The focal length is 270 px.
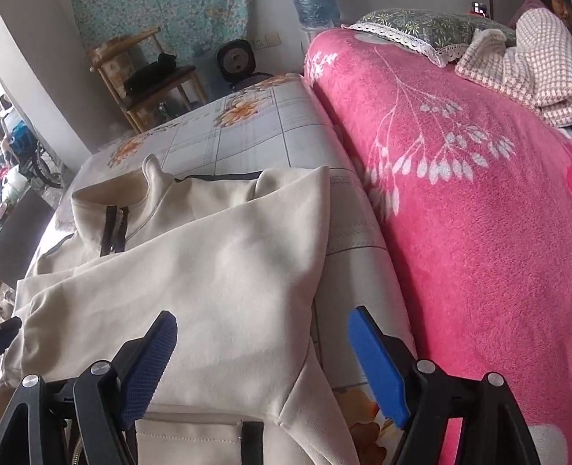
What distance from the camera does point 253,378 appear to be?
0.485ft

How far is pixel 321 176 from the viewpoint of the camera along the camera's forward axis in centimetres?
23.2

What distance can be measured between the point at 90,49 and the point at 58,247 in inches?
75.23

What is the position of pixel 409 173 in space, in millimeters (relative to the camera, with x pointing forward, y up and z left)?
(221, 53, -112)

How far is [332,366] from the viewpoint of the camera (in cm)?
15.3

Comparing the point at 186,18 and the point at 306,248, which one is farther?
the point at 186,18

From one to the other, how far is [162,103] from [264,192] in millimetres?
1794

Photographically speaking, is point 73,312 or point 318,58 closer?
point 73,312

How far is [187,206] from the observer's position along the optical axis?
0.972ft

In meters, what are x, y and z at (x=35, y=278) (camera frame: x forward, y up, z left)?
(0.284, -0.068, 0.392)

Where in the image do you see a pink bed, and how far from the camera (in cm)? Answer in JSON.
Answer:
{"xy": [484, 217], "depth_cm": 16.4}

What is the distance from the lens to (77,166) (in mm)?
1390

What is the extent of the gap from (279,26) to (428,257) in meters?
1.838

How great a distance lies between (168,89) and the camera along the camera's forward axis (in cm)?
108.4

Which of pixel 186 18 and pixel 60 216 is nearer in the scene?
pixel 60 216

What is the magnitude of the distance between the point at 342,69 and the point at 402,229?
1.041 ft

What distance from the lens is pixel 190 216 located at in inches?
11.45

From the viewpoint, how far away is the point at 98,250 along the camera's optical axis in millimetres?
291
